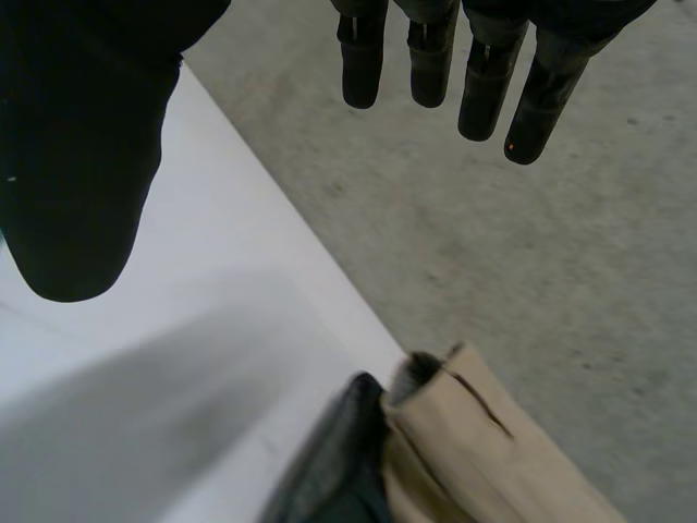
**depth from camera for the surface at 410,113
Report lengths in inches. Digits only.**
25.1

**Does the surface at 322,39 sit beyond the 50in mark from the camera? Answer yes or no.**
No

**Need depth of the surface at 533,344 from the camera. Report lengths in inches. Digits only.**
24.8

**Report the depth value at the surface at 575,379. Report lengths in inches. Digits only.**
24.3

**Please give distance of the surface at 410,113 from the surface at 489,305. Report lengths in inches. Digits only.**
12.2

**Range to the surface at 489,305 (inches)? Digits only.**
25.2

